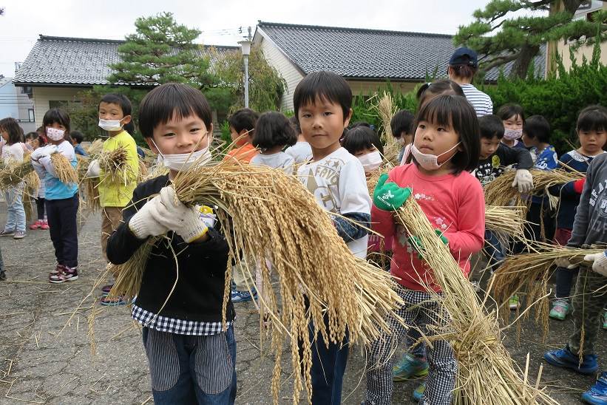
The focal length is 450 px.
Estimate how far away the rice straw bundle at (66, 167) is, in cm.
415.6
